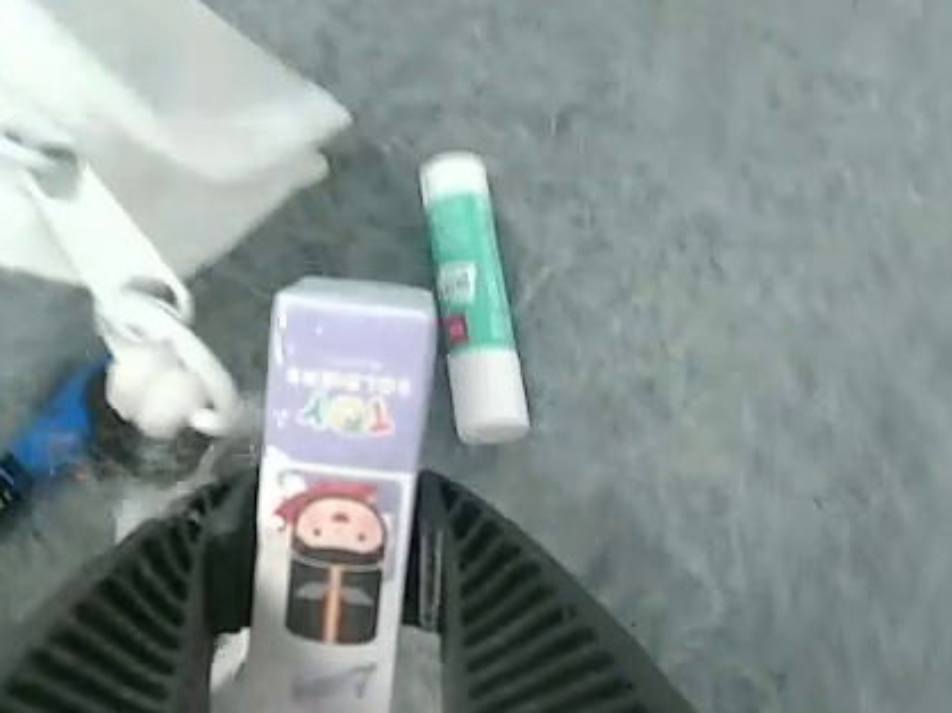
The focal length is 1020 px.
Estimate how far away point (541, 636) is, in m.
0.101
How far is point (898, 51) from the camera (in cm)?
35.5
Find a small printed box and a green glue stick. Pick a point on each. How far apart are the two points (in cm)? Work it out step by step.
Small printed box: at (351, 387), depth ≈ 11.8 cm
Green glue stick: at (471, 323), depth ≈ 28.4 cm
Difference across the image ≈ 2.8 cm
Depth difference = 28.4 − 11.8 = 16.6 cm
Straight-line distance = √(difference across the image² + depth difference²) = √(2.8² + 16.6²) = 16.8 cm
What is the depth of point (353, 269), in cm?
29.9
